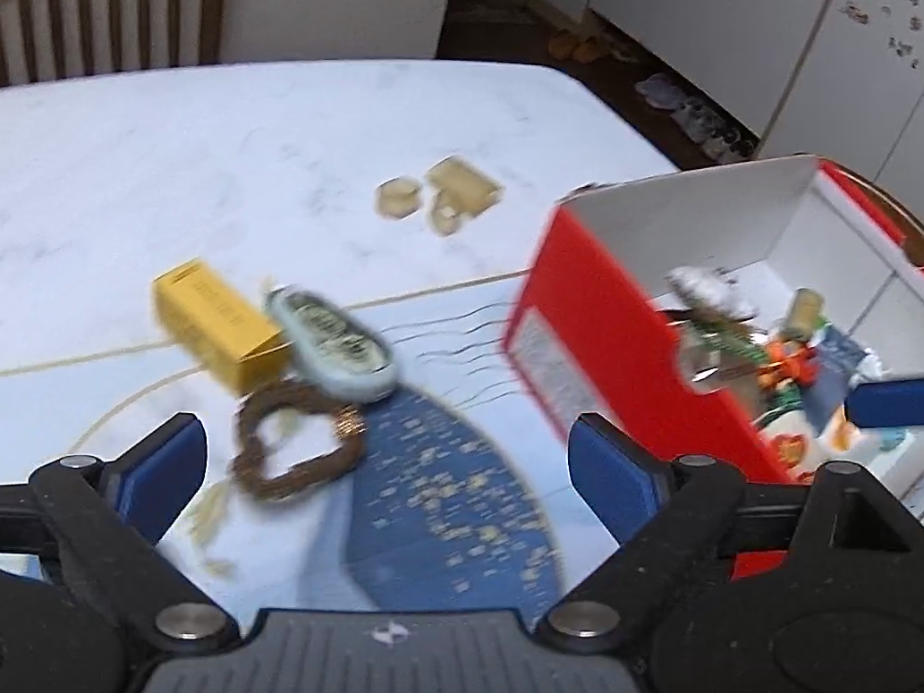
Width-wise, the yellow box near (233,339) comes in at 40 mm.
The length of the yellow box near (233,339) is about 83 mm.
